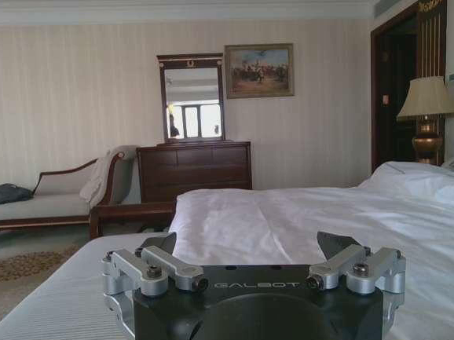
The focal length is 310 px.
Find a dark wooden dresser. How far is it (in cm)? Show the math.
Position in the image: (172, 169)
Endpoints: (140, 174), (250, 165)
Apparent size = √((250 - 140)² + (174 - 165)²) = 110 px
Physical size ≈ 112.6 cm
Distance from the camera = focal length × physical size / apparent size = 310 × 112.6 / 110 = 317.3 cm
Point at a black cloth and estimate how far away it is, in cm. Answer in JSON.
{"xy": [3, 194], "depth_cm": 300.7}
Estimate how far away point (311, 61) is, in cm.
366.4
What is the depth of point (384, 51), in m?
3.562
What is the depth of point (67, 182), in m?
3.398
